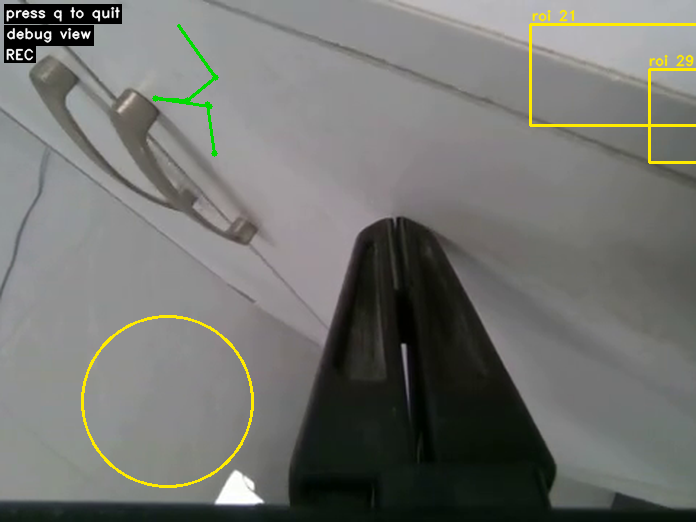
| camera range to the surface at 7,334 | 1080mm |
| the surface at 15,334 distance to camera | 1076mm |
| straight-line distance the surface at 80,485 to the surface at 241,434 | 344mm |
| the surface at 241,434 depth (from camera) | 889mm |
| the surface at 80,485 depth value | 932mm |
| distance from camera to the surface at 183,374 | 942mm |
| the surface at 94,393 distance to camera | 986mm |
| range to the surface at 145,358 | 970mm |
